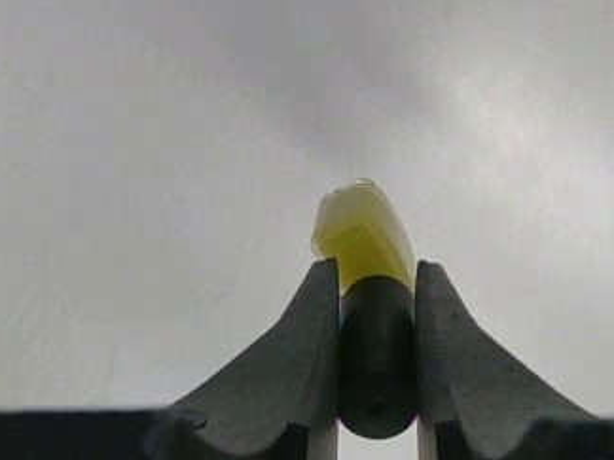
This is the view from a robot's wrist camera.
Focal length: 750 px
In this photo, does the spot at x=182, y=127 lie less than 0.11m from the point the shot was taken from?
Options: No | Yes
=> No
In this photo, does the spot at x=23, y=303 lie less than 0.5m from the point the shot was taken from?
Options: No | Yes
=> Yes
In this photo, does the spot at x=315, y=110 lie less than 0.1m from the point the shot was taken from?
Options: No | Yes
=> No
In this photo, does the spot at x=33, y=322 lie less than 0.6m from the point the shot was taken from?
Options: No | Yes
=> Yes
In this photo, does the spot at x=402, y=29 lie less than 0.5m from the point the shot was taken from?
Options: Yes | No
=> Yes
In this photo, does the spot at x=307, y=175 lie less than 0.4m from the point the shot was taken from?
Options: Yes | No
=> Yes
